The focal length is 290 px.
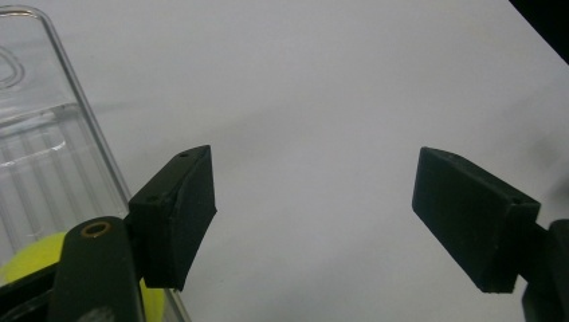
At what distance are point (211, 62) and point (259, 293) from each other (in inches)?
7.09

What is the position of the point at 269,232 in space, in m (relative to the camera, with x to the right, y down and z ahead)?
(-0.011, 0.049, 0.201)

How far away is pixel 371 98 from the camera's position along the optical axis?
27.8cm

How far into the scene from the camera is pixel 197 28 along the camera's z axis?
0.249 metres

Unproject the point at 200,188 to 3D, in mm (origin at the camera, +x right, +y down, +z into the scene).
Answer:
(-25, 8, 86)

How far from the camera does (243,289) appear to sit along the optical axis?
0.601 ft

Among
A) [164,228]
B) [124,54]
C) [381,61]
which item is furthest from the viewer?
[381,61]

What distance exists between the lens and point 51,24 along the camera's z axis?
8.30 inches

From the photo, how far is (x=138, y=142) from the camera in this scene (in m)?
0.199

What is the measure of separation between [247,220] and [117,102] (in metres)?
0.125

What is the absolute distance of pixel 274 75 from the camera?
0.832 ft

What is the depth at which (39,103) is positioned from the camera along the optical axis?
0.626 ft

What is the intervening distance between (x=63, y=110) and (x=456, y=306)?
12.49 inches

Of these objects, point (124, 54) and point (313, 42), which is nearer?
point (124, 54)

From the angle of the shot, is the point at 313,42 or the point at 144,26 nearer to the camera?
the point at 144,26

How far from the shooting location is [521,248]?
0.072 meters

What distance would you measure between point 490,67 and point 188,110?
14.33 inches
